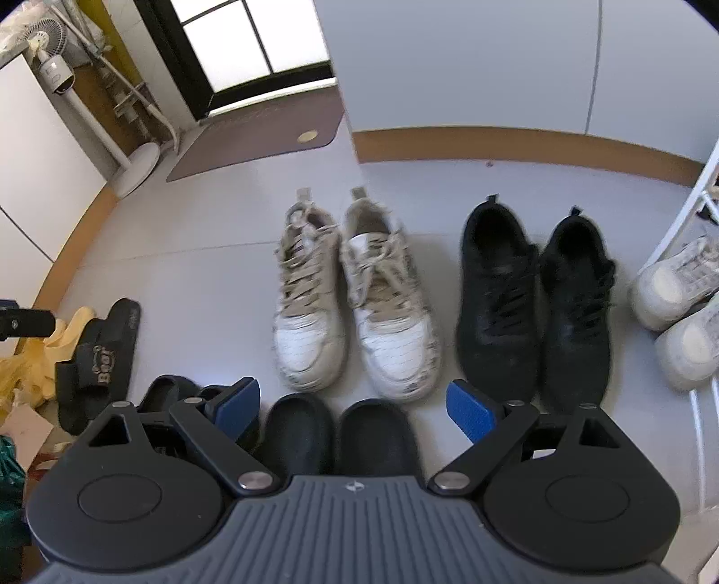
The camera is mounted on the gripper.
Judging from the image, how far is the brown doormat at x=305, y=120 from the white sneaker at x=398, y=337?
78.0 cm
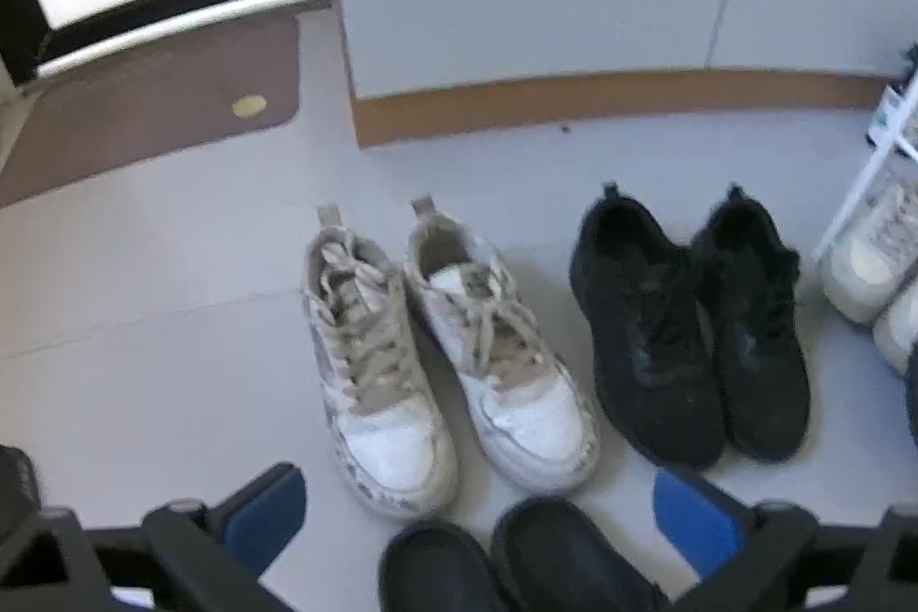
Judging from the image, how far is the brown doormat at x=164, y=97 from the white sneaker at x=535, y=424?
83.1 cm
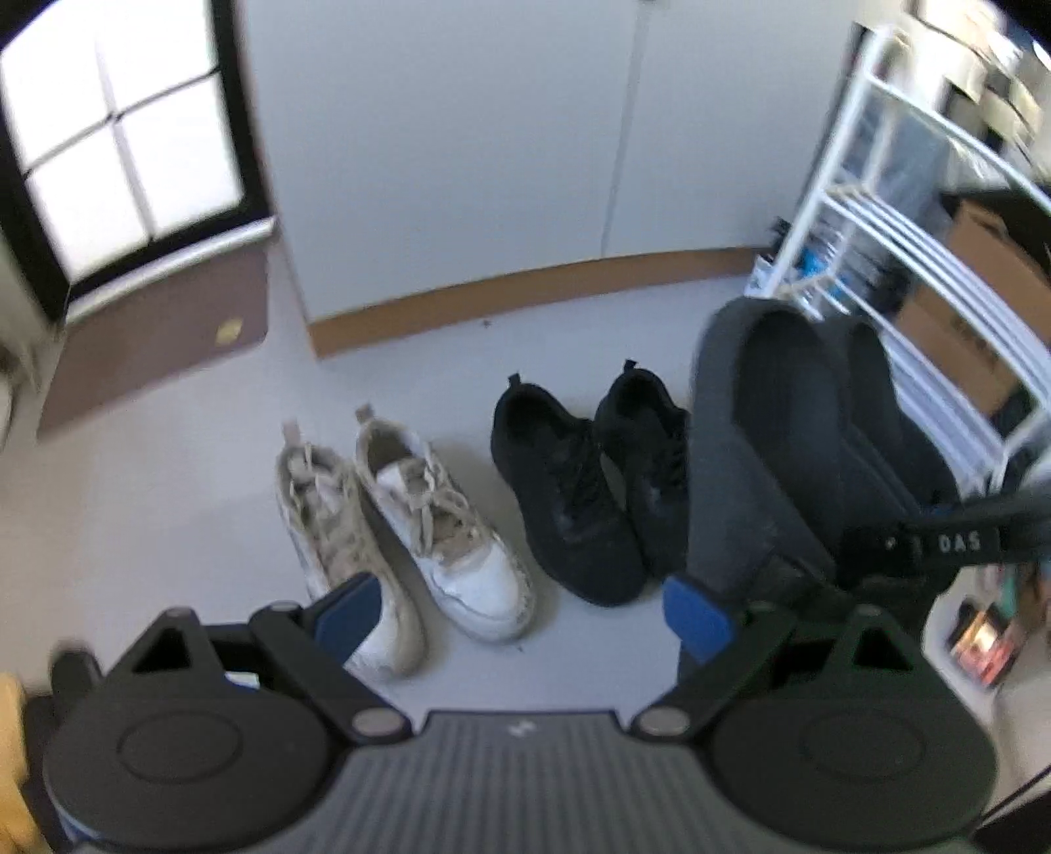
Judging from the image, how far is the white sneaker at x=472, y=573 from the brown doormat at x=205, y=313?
76.6 cm
